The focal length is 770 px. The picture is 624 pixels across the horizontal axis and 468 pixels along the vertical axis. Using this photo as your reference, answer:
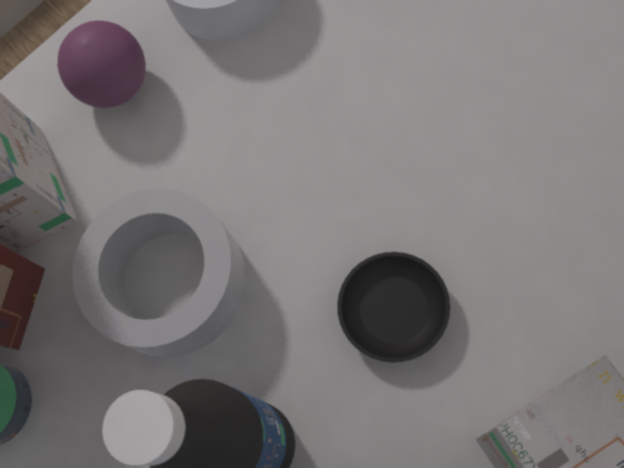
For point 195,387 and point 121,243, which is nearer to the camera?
point 195,387

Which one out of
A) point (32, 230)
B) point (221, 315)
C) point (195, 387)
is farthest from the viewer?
point (32, 230)

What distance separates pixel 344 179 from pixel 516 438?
0.864ft

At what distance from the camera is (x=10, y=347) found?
0.56m

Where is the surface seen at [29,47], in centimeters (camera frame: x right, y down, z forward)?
(-65.6, -43.4, 179.8)

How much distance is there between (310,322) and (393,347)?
6.3 cm

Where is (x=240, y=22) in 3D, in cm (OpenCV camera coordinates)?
(-5.7, -16.7, 61.3)

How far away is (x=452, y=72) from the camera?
1.962ft

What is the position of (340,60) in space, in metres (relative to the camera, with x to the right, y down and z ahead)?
(0.023, -0.137, 0.614)

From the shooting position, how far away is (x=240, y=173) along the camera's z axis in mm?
597

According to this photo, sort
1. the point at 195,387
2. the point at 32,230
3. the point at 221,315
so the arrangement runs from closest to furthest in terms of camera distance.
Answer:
the point at 195,387 → the point at 221,315 → the point at 32,230

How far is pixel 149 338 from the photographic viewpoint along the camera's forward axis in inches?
20.38

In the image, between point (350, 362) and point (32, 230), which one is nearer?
point (350, 362)

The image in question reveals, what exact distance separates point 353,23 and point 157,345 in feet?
0.98

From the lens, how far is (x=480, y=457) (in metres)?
0.51

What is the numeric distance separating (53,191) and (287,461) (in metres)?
0.26

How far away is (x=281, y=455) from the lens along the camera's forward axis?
0.48 meters

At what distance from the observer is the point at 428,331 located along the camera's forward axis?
535mm

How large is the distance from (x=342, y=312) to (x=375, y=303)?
26 mm

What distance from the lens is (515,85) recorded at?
0.59m

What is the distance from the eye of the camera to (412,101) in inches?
23.44

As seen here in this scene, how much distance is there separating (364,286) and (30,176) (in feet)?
0.81
